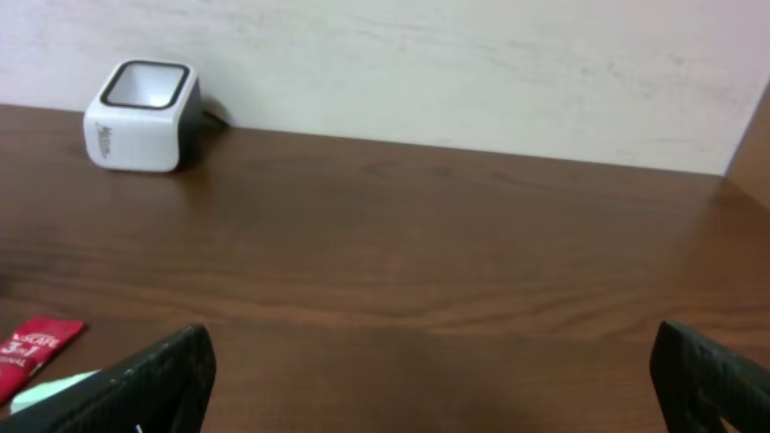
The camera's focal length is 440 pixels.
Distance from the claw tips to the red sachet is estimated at 0.298 m.
